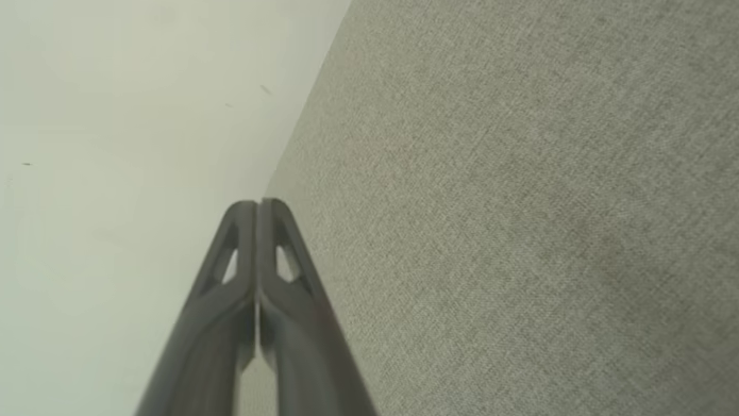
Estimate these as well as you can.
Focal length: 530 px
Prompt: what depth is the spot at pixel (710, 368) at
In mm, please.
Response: 147 mm

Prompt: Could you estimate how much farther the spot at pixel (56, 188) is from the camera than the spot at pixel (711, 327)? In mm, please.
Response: 407 mm

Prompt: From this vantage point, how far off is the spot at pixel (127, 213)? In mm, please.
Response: 595 mm

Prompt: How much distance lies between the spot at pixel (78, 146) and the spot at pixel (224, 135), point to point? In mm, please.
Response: 169 mm

